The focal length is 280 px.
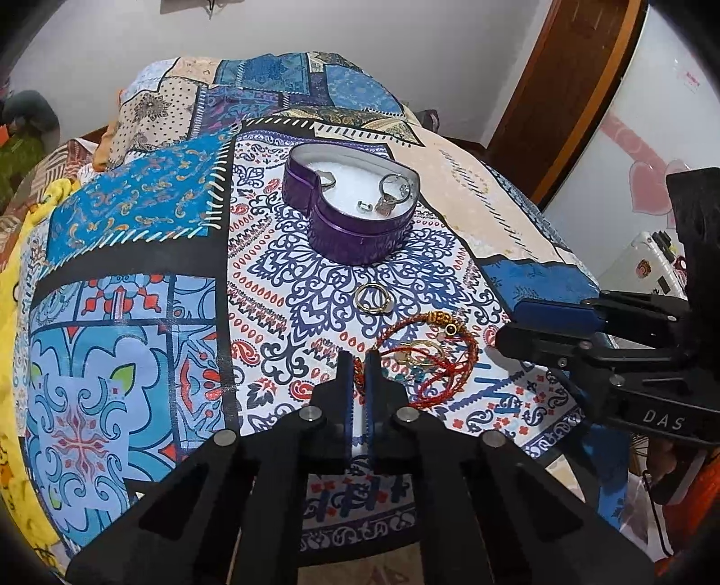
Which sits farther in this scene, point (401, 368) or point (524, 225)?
point (524, 225)

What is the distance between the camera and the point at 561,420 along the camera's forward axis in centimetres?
10.2

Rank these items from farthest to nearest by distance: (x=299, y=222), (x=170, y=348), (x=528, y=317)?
(x=299, y=222), (x=528, y=317), (x=170, y=348)

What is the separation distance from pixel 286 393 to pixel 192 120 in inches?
22.41

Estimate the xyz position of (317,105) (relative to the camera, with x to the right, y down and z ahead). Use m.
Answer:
(-0.104, -0.435, 0.542)

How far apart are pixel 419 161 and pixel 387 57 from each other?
1.478m

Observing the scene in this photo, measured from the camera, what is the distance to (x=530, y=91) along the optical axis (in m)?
1.305

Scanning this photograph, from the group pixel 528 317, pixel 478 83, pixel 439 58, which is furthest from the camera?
pixel 478 83

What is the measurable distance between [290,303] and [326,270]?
0.029m

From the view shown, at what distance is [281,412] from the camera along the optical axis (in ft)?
0.378

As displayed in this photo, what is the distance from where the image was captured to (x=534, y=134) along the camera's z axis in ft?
4.571

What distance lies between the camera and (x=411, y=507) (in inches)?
3.20

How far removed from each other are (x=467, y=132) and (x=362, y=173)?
7.255ft

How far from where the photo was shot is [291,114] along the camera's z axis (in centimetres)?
26.9

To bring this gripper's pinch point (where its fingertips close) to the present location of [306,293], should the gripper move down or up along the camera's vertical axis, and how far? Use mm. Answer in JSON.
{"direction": "up", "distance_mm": 33}

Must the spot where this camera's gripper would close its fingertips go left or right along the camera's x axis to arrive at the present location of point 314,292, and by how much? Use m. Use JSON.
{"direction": "left", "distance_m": 0.025}

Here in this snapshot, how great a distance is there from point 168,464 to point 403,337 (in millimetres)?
138

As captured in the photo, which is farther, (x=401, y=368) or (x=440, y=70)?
(x=440, y=70)

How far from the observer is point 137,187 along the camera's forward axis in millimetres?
176

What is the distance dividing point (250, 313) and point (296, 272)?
0.036 m

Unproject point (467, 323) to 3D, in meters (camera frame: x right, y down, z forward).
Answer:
(0.062, 0.020, 0.153)

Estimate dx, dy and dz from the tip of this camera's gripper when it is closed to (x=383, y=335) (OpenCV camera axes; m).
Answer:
(0.012, -0.011, 0.013)

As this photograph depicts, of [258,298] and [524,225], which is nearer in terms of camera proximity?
[258,298]

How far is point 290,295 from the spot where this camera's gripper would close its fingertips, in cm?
5.4

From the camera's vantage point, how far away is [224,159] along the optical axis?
8.18 inches

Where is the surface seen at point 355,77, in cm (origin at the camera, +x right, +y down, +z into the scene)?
(-1.6, -60.4, 61.6)

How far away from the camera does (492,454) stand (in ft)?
0.194
